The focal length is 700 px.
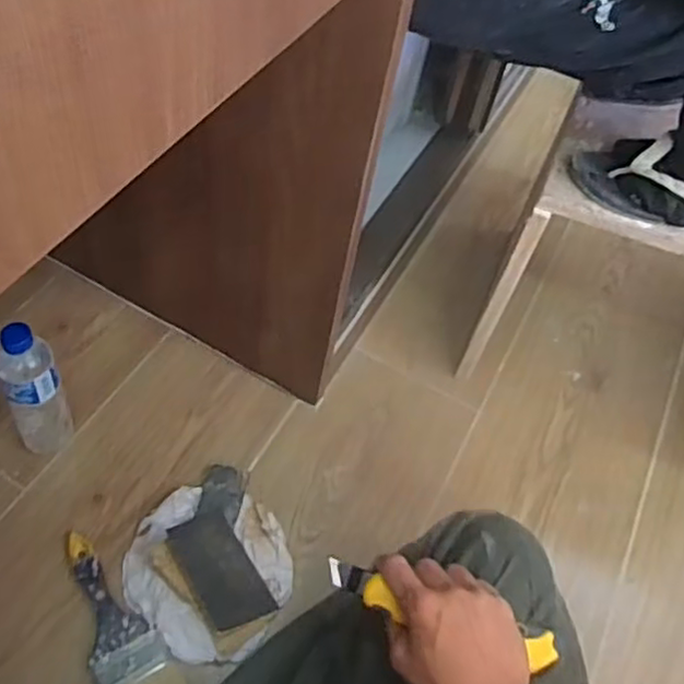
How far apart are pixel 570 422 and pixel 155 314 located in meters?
0.564

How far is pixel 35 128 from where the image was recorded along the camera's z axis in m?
0.220

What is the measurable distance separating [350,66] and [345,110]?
0.040m

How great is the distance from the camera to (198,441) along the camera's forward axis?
0.867 meters

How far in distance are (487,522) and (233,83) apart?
463mm

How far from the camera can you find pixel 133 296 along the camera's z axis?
0.957 metres

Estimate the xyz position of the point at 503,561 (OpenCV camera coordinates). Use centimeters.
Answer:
(12.7, 17.8, 63.2)

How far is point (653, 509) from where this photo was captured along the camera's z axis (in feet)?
3.020

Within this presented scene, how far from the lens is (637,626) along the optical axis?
82.8cm

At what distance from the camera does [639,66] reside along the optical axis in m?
0.592

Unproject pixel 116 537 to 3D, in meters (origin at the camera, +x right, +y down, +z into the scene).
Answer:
(-0.252, 0.215, 0.767)

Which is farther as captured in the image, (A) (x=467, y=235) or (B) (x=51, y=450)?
(A) (x=467, y=235)

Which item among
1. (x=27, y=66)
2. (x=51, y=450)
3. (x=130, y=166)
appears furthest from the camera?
(x=51, y=450)

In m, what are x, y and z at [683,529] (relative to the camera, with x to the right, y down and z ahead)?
(0.381, 0.209, 0.910)

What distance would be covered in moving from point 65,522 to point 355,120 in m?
0.536

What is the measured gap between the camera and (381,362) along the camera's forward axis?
38.79 inches

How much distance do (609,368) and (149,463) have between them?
636 mm

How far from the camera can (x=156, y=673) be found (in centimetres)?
68.8

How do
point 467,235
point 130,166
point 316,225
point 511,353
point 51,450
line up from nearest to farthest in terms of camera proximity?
point 130,166 → point 316,225 → point 51,450 → point 511,353 → point 467,235

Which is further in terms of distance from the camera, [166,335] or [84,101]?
[166,335]

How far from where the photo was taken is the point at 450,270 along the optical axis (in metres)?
1.117

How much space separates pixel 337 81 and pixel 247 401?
1.534ft

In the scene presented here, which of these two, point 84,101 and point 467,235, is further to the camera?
point 467,235
